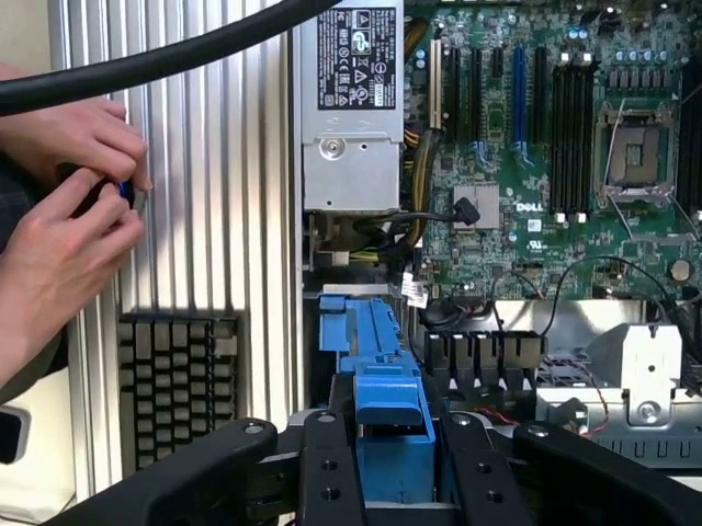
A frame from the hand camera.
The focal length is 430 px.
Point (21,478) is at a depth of 61 centimetres.
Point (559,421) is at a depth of 33 centimetres.
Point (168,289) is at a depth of 47 centimetres.
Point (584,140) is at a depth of 42 centimetres.
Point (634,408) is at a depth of 36 centimetres.
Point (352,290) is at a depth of 30 centimetres.
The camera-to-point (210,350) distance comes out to 44 centimetres.
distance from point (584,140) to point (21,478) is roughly 84 centimetres
